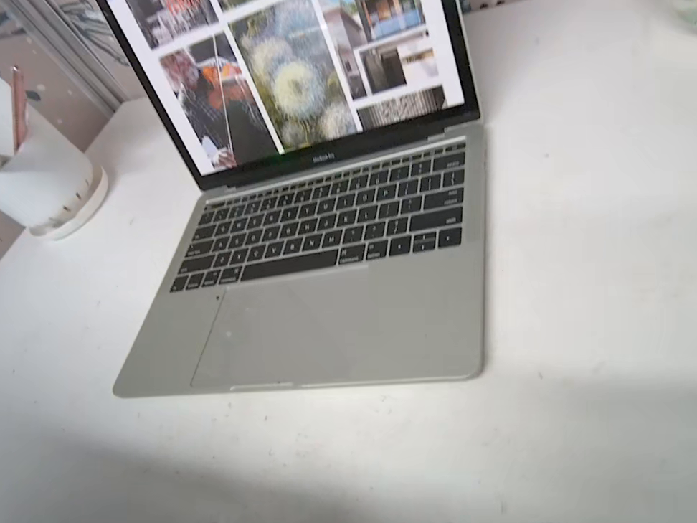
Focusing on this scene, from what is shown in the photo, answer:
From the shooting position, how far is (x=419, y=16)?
1.223 feet

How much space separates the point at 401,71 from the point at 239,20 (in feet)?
0.468

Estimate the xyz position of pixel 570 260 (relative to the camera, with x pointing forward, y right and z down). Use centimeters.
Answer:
(29.2, 13.9, -0.1)

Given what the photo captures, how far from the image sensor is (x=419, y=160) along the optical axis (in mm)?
407

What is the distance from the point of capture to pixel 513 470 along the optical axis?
238mm

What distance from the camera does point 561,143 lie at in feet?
1.148

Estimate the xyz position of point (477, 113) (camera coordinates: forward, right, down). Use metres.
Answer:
(0.398, 0.109, -0.114)

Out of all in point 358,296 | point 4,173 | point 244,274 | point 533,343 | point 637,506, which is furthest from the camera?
point 4,173

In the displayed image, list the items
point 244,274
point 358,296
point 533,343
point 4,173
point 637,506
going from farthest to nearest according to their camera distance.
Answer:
1. point 4,173
2. point 244,274
3. point 358,296
4. point 533,343
5. point 637,506

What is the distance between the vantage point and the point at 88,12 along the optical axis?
789 millimetres

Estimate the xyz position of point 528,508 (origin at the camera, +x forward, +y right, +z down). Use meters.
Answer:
(0.226, 0.088, 0.112)

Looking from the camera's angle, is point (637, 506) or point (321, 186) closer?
point (637, 506)

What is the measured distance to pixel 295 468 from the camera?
29.6cm

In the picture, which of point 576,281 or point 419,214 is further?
point 419,214

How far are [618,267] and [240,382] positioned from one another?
261 millimetres

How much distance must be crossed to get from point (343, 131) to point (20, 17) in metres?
0.621

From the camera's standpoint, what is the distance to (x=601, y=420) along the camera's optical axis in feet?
0.764

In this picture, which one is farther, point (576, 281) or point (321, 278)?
point (321, 278)

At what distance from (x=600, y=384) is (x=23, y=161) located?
1.987 ft

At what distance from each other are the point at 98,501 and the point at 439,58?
400 mm

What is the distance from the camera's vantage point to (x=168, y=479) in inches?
13.24

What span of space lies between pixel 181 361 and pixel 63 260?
0.965 feet

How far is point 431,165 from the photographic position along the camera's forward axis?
0.396 m
